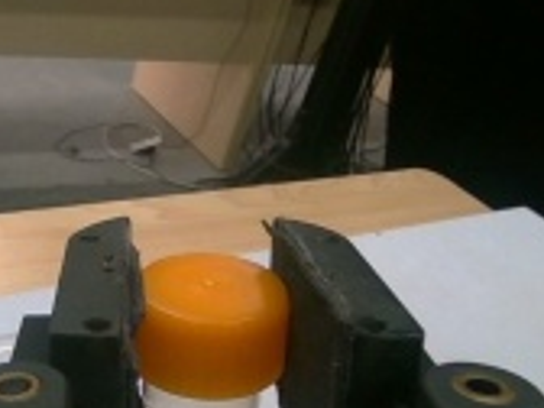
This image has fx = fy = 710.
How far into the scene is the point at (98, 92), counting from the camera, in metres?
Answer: 2.310 m.
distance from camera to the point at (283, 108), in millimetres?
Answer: 1985 mm.
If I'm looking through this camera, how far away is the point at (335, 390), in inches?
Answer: 3.1 in.
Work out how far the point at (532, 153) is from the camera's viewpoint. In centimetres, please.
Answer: 137.1 cm.
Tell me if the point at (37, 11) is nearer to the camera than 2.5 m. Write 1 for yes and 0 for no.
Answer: 1
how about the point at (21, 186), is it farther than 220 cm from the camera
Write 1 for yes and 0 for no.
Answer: 0
